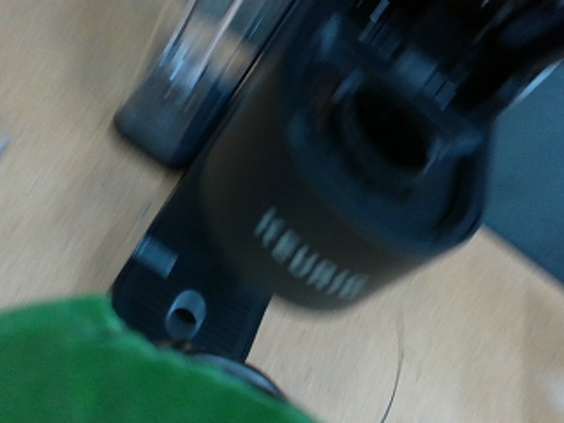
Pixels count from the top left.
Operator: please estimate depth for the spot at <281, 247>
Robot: 23.5 centimetres
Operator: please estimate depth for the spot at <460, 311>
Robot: 62.9 centimetres
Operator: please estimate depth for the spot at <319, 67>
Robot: 24.7 centimetres
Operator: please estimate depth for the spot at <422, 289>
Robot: 61.2 centimetres
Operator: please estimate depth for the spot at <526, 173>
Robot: 67.8 centimetres
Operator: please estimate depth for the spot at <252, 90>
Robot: 25.1 centimetres
